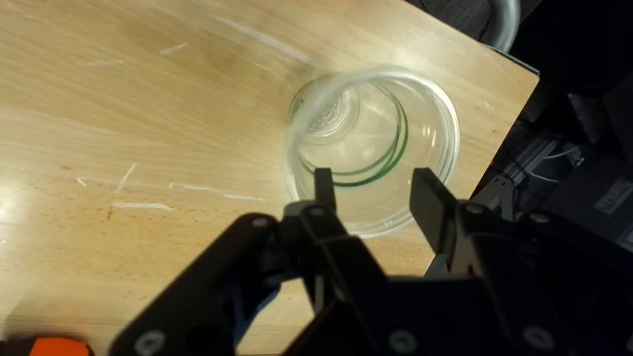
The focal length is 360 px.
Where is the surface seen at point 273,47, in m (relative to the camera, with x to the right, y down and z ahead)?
(-0.033, -0.099, 0.272)

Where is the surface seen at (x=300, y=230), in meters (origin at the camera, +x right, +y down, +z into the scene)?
(-0.005, 0.016, 0.116)

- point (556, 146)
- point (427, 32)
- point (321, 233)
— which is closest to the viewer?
point (321, 233)

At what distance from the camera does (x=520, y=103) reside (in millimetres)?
352

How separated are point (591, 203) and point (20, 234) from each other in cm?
162.1

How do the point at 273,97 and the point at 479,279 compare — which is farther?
the point at 273,97

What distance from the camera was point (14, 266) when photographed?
28.5 centimetres

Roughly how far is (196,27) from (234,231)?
0.646ft

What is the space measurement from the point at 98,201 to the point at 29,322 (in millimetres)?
128

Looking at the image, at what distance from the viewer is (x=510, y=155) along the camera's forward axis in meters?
1.363

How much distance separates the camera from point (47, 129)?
0.254 meters

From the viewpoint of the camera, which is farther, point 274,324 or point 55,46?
point 274,324

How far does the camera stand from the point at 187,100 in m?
0.271

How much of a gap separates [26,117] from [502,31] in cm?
37.7

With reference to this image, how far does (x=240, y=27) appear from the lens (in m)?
0.261

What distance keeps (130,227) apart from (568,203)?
5.106 ft

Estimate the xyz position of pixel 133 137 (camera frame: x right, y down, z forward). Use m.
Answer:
(-0.138, -0.032, 0.271)

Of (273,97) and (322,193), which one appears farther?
(273,97)

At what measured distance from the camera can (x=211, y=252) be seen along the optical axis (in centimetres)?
10.0

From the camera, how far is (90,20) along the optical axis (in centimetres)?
23.6

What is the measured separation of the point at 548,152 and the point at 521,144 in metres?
0.120

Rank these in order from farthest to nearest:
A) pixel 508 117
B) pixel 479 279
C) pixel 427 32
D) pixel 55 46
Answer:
pixel 508 117 → pixel 427 32 → pixel 55 46 → pixel 479 279

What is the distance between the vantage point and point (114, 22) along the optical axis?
240mm
